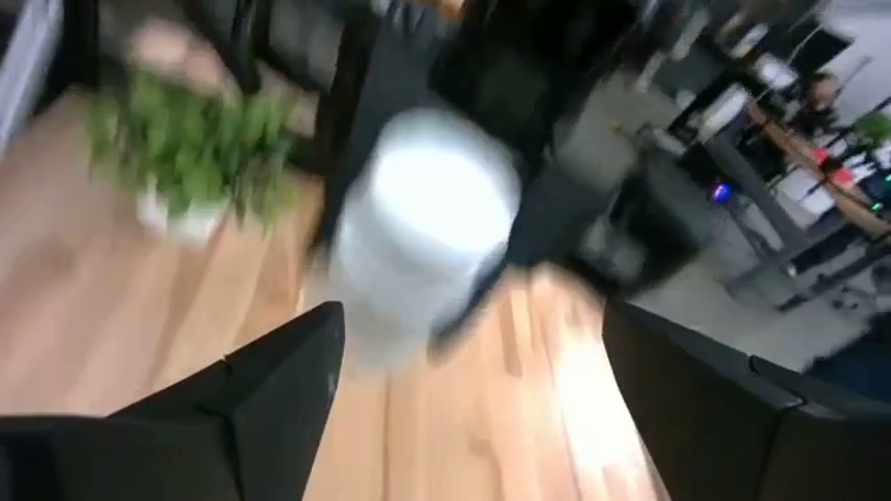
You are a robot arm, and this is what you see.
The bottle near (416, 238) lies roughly 1.3 inches from the fingertips.
